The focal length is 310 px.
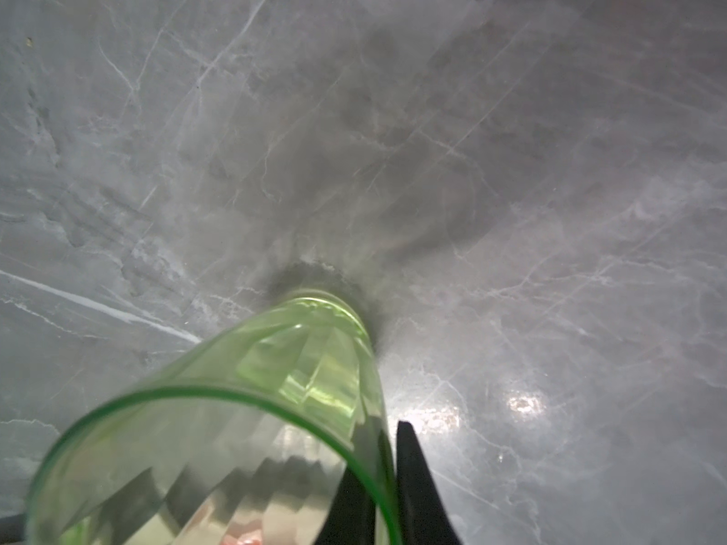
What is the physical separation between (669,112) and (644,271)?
61 millimetres

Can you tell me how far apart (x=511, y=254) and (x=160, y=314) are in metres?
0.187

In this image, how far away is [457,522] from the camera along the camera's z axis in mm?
169

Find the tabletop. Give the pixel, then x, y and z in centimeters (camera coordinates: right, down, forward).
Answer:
(590, 189), at (9.6, -3.3, 12.3)

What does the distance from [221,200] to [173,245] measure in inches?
1.45

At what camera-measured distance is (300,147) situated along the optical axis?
0.144 meters

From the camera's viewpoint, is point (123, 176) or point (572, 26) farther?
point (123, 176)

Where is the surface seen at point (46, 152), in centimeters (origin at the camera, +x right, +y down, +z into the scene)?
(-16.6, -6.0, 17.2)

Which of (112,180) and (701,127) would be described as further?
(112,180)

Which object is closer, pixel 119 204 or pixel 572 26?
pixel 572 26

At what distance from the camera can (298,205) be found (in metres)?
0.150

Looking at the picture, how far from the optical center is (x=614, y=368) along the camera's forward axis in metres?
0.136

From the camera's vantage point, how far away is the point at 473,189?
0.433ft

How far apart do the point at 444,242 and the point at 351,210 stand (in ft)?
0.150

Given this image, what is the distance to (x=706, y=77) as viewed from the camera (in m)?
0.106

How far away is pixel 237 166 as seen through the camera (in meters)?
0.152

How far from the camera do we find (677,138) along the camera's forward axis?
0.112 meters

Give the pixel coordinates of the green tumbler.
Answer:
(259, 401)

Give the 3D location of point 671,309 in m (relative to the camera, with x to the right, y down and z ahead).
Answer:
(0.135, 0.015, 0.125)
